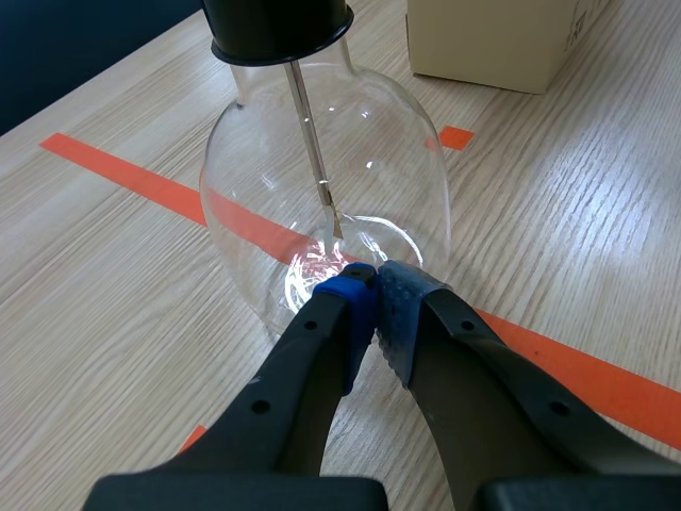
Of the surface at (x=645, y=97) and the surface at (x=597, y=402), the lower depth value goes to the surface at (x=597, y=402).
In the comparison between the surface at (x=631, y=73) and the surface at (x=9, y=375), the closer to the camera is the surface at (x=9, y=375).
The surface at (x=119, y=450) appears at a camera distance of 6.7 inches.
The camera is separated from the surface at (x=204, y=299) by 8.3 inches.
